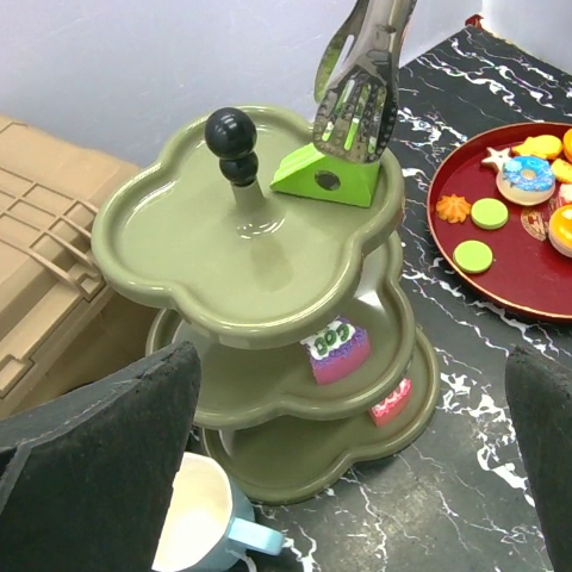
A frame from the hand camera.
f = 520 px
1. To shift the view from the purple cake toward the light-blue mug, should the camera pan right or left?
left
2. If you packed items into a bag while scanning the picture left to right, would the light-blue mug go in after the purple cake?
no
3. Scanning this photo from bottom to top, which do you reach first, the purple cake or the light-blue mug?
the light-blue mug
